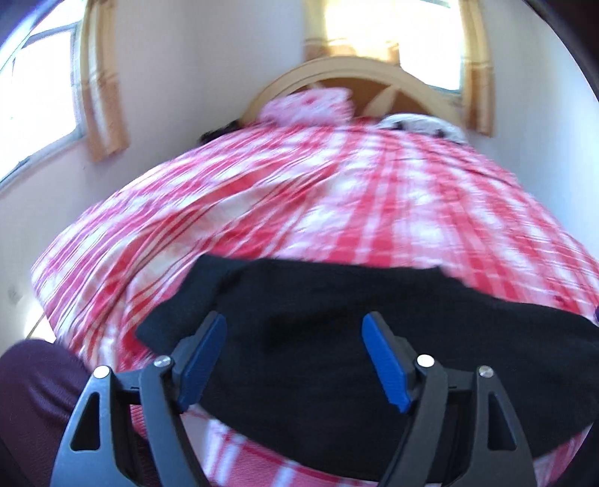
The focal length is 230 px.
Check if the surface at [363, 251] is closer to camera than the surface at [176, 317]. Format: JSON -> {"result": false}
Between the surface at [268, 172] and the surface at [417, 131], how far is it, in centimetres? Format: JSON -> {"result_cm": 114.3}
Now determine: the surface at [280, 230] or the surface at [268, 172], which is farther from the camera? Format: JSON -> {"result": "surface at [268, 172]"}
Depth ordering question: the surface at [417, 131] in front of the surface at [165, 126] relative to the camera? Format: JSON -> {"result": true}
